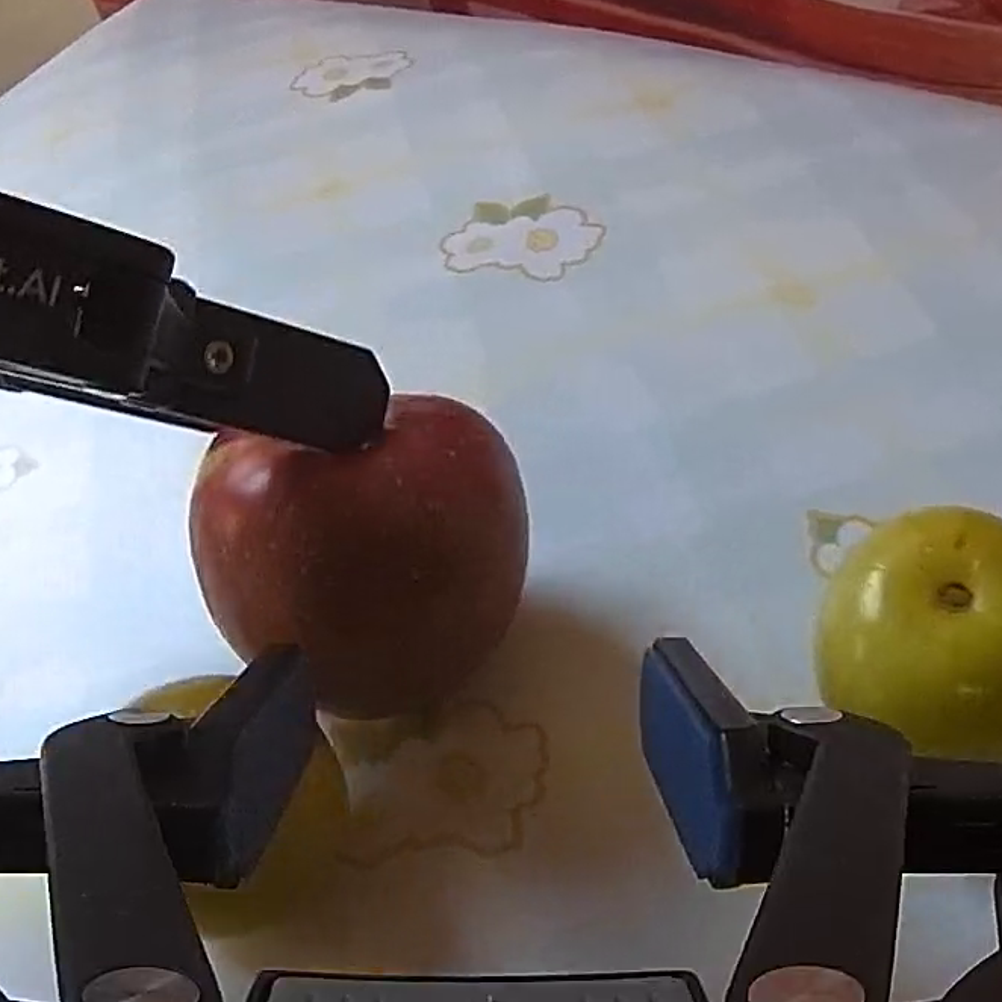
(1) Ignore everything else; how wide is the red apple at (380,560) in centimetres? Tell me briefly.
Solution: Roughly 5.8 cm.
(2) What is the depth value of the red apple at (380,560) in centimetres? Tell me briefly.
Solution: Close to 18.5 cm.
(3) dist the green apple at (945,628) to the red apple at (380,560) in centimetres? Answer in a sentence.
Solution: The distance is about 9.2 cm.
